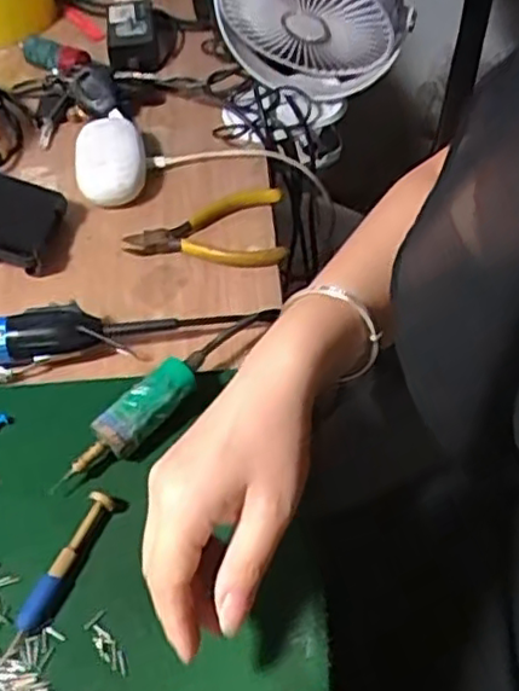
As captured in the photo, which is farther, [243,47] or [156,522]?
[243,47]

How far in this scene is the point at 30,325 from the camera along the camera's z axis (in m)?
0.491

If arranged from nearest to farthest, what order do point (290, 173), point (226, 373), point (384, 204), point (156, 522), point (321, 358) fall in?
point (156, 522)
point (321, 358)
point (384, 204)
point (226, 373)
point (290, 173)

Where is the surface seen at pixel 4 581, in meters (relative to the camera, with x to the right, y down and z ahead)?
(-0.137, 0.127, 0.410)

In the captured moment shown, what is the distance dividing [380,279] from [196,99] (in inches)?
16.08

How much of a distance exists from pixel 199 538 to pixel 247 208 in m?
0.335

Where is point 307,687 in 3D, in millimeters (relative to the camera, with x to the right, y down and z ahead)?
(23, 166, 371)

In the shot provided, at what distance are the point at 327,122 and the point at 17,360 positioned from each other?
34.9 centimetres

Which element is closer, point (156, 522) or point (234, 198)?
point (156, 522)

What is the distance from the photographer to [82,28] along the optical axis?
2.850 feet

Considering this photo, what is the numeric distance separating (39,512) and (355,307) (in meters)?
0.216

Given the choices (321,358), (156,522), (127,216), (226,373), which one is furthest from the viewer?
(127,216)

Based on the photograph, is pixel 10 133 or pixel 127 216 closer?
pixel 127 216

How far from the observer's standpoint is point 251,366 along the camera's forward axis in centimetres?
36.2

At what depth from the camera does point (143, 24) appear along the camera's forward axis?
0.765 meters

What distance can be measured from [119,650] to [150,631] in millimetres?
19

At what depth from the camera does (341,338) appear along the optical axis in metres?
0.372

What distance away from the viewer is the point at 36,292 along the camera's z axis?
22.09 inches

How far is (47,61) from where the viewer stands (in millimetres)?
782

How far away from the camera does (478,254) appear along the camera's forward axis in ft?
1.114

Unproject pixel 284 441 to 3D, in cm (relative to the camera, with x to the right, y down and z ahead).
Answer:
(1.1, 4.2, 33.3)

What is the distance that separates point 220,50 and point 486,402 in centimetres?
54.1

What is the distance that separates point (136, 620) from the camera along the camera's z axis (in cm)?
40.1
